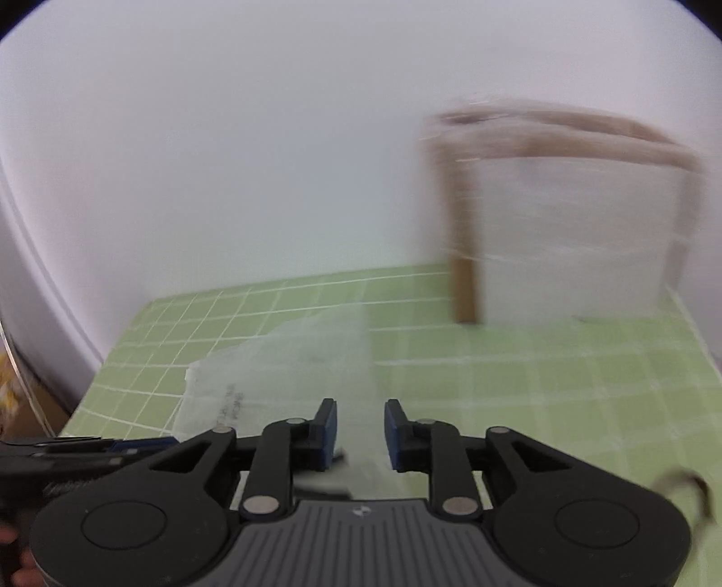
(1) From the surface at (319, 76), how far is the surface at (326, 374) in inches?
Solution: 10.3 inches
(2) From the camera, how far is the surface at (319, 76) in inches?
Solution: 9.4 inches
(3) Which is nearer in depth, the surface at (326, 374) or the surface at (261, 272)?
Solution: The surface at (326, 374)
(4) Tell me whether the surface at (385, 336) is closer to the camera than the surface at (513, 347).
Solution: Nope
